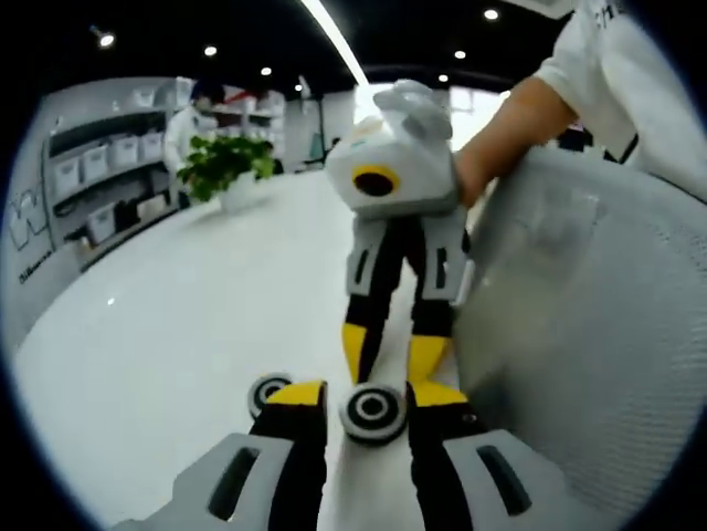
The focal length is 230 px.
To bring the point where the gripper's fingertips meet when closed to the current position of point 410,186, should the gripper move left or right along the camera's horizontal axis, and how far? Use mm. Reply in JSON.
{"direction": "right", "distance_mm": 25}

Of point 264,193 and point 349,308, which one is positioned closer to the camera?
point 349,308

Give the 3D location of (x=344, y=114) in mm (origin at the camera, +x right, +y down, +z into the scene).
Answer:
(-349, -3212, 4002)

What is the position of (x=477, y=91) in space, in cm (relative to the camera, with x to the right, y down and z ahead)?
(242.2, -375.9, 333.9)

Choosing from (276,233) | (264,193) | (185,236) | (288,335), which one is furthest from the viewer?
(264,193)

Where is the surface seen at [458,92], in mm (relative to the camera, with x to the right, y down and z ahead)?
(2003, -3684, 3452)

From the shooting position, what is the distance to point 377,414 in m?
0.122

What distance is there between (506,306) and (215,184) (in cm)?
79.7

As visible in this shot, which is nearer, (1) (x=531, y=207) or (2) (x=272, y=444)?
(2) (x=272, y=444)

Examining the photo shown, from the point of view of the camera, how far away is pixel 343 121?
4064 millimetres

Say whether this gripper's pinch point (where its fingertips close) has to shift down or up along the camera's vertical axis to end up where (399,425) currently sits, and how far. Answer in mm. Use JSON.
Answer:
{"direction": "down", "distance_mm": 31}

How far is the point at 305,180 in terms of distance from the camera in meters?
1.207

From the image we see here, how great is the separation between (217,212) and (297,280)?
69.2 cm

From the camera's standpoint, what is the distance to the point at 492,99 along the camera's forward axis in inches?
131.62

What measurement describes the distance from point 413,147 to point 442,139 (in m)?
0.031

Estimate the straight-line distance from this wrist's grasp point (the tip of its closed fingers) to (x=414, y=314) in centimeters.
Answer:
5.1

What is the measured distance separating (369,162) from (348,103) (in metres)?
5.080

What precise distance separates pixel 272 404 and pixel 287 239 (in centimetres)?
38.2

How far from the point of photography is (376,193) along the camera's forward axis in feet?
0.441

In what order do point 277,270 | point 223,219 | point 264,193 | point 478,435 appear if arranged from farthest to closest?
1. point 264,193
2. point 223,219
3. point 277,270
4. point 478,435

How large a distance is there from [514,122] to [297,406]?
11.44 inches

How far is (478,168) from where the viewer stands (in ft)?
0.639

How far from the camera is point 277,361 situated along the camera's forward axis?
0.598ft

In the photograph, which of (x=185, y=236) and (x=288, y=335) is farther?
(x=185, y=236)

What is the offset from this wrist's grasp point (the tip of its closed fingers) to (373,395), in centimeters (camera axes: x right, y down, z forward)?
(0.5, 1.9, 1.9)

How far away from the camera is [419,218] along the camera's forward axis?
0.515ft

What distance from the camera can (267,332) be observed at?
0.213 m
